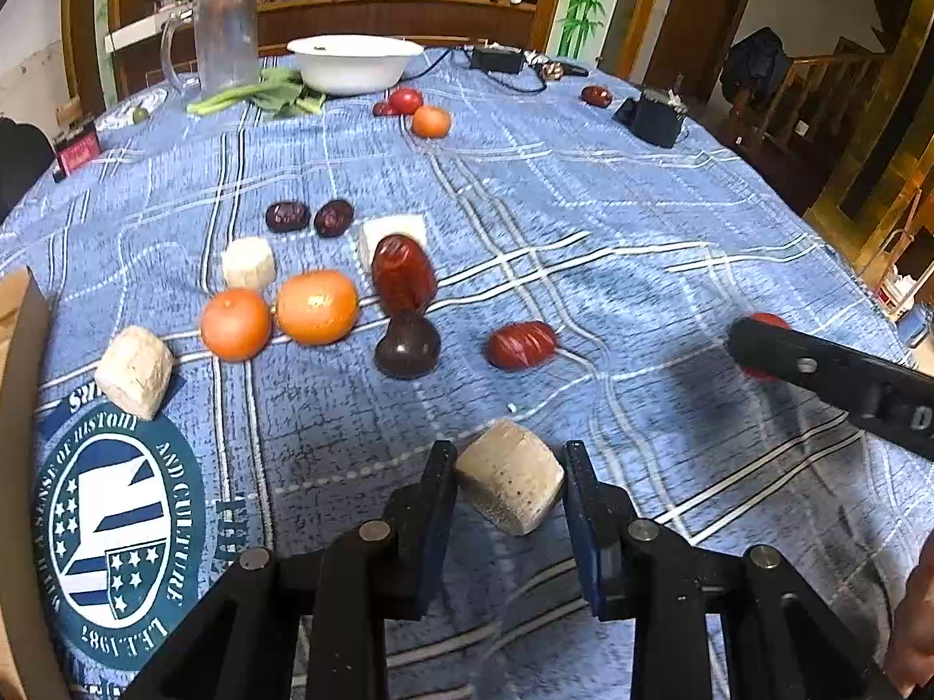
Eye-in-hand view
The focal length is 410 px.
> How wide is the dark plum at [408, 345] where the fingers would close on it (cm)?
I'd say 2.4 cm.
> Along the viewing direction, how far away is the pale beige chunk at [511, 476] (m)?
Roughly 0.101 m.
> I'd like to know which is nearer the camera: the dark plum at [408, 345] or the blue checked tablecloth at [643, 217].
It looks like the dark plum is nearer.
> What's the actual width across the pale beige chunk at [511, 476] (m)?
About 0.029 m across.
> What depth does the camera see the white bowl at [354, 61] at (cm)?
30.6 cm.
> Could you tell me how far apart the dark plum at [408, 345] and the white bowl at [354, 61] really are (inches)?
approx 13.2 in
